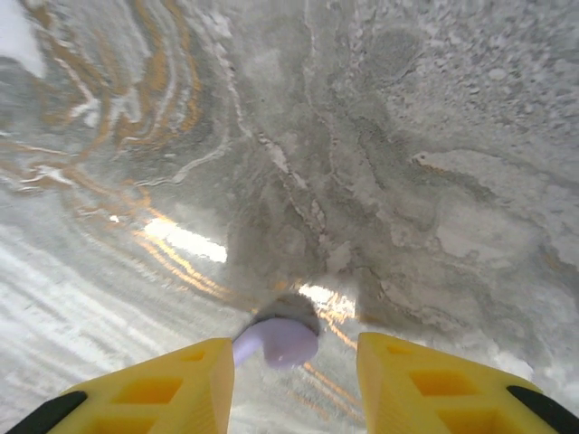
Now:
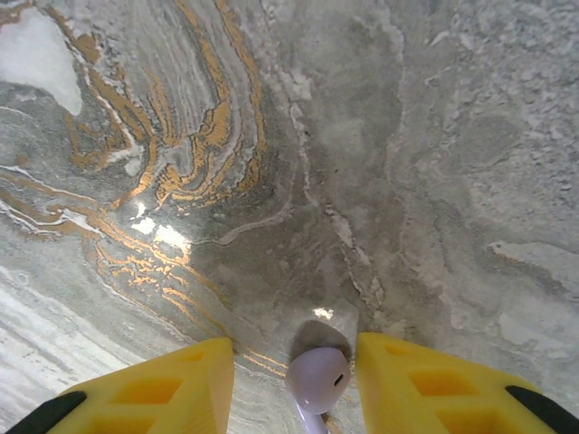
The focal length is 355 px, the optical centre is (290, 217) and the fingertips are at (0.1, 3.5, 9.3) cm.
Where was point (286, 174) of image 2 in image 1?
[220, 109]
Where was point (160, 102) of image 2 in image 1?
[107, 57]
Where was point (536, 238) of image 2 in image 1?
[456, 145]
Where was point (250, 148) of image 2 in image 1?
[186, 89]
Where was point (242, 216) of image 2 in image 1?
[188, 154]
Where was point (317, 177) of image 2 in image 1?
[247, 109]
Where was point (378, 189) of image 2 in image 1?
[302, 113]
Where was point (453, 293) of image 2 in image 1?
[389, 209]
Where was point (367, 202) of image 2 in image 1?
[295, 128]
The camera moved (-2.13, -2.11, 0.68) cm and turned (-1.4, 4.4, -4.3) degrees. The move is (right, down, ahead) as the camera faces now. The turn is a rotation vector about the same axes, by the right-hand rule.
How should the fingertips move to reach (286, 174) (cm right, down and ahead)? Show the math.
Match in image 1: (220, 109)
Lens distortion: small
Corrected for the turn = (220, 109) rotated by (1.4, -4.4, 4.3) degrees = (199, 91)
Disparity in x = 199 - 286 = -87 px
Pixels from centre = 199 - 290 = -91 px
Depth = (focal length × move right - pixels from centre × move ahead) / disparity = (355 × (-2.13) - (-91) × 0.68) / (-87) = (-756.15 - (-61.88)) / (-87) = -694.27 / (-87) = 8.0 cm
Right of the camera = (x - centre x) × depth / focal length = (286 - 290) × 8.0 / 355 = -0.1 cm
Down from the camera = (y - centre y) × depth / focal length = (174 - 217) × 8.0 / 355 = -1.0 cm
Offset = (right, down, depth) - fingertips = (-0.1, -1.0, 8.0) - (0.1, 3.5, 9.3) = (-0.2, -4.5, -1.3) cm
Between the fingers? no
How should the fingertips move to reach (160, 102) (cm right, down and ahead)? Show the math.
Match in image 1: (107, 57)
Lens distortion: small
Corrected for the turn = (107, 57) rotated by (1.4, -4.4, 4.3) degrees = (82, 24)
Disparity in x = 82 - 160 = -78 px
Pixels from centre = 82 - 290 = -208 px
Depth = (focal length × move right - pixels from centre × move ahead) / disparity = (355 × (-2.13) - (-208) × 0.68) / (-78) = (-756.15 - (-141.44)) / (-78) = -614.71 / (-78) = 7.9 cm
Right of the camera = (x - centre x) × depth / focal length = (160 - 290) × 7.9 / 355 = -2.9 cm
Down from the camera = (y - centre y) × depth / focal length = (102 - 217) × 7.9 / 355 = -2.6 cm
Offset = (right, down, depth) - fingertips = (-2.9, -2.6, 7.9) - (0.1, 3.5, 9.3) = (-3.0, -6.1, -1.4) cm
Between the fingers? no
